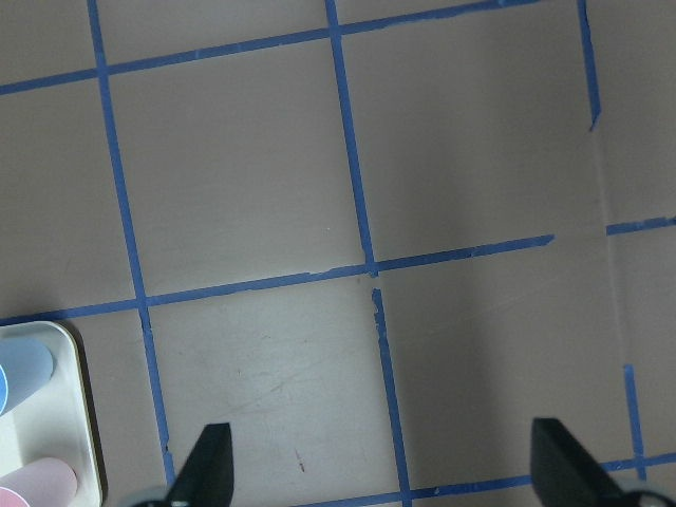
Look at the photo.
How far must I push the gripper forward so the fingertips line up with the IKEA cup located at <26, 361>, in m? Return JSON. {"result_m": 0.294}
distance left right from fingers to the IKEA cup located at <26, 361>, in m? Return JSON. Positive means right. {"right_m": -0.313}
